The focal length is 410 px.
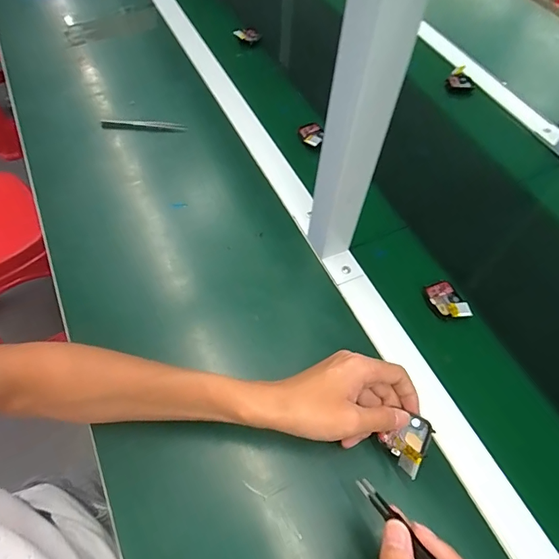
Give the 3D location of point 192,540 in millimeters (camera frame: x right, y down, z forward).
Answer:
(-75, 226, 353)

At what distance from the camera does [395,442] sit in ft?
1.203

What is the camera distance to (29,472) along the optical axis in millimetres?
531

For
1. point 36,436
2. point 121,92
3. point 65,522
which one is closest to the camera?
point 65,522

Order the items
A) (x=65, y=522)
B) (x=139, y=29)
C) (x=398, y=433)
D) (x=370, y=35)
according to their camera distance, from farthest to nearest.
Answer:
(x=139, y=29), (x=65, y=522), (x=398, y=433), (x=370, y=35)

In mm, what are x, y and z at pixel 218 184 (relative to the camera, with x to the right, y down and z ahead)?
(-85, -132, 566)

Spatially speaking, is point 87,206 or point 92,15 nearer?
point 87,206

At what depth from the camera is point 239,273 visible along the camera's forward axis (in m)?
0.489

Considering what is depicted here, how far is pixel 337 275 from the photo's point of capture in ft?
1.616

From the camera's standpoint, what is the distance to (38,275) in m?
0.868

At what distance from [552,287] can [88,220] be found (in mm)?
1138

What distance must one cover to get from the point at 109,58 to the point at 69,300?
1.539ft

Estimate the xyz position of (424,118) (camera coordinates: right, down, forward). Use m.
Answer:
(0.208, -0.230, 0.581)

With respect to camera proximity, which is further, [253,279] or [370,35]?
[253,279]

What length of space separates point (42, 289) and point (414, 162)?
1.043m

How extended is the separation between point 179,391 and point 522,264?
1.085m

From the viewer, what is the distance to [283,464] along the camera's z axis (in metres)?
0.380

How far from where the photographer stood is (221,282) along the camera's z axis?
1.583 feet

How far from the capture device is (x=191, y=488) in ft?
1.205

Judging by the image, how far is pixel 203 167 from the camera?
1.936 feet

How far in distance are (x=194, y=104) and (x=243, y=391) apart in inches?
19.50

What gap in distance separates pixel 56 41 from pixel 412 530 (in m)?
0.869

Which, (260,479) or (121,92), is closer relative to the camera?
(260,479)
